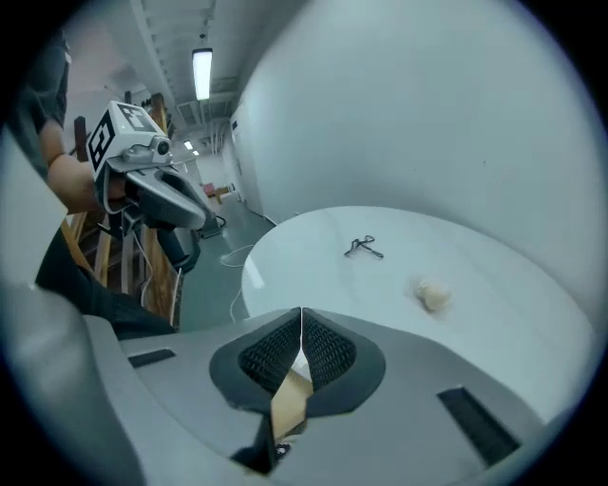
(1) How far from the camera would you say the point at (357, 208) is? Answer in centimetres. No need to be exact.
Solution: roughly 53 centimetres
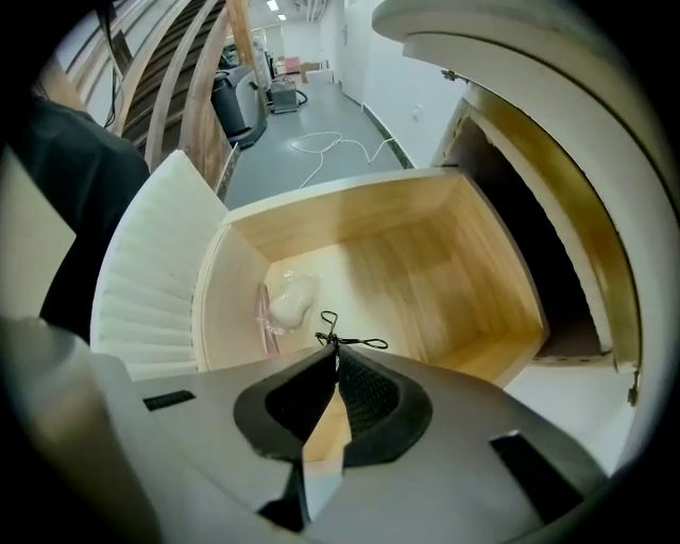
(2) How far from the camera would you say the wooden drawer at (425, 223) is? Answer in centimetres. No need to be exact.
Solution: roughly 24 centimetres
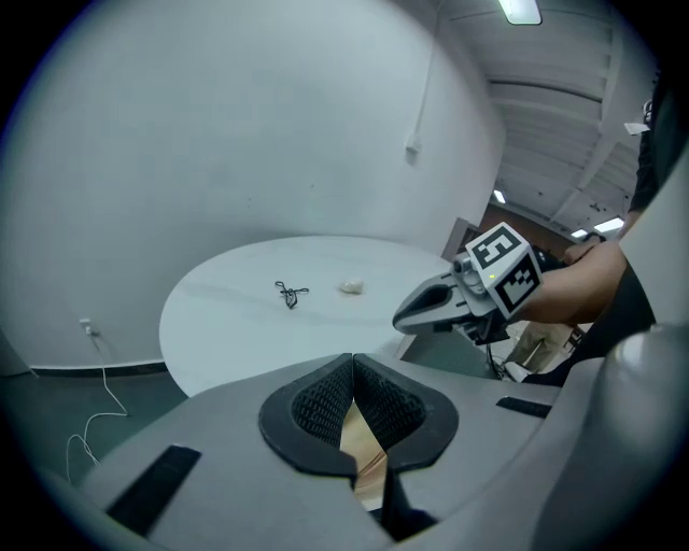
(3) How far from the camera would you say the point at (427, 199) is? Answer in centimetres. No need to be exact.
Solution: roughly 105 centimetres
